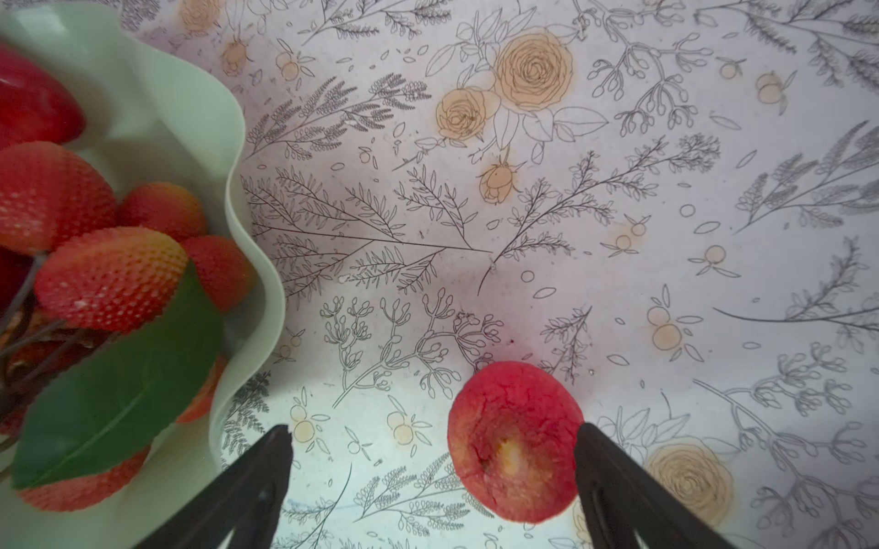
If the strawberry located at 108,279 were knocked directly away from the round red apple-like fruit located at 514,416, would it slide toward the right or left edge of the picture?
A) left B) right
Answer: A)
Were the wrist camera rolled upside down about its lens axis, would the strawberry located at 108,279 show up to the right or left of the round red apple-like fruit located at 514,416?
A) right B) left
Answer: A)
